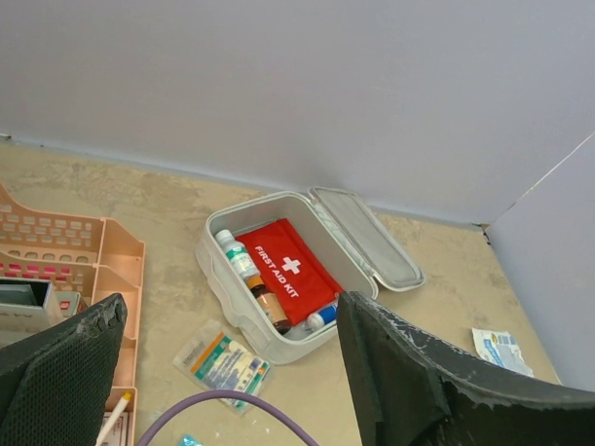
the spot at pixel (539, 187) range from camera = 1041 mm.
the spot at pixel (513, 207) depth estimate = 1095 mm.
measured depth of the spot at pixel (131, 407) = 473 mm.
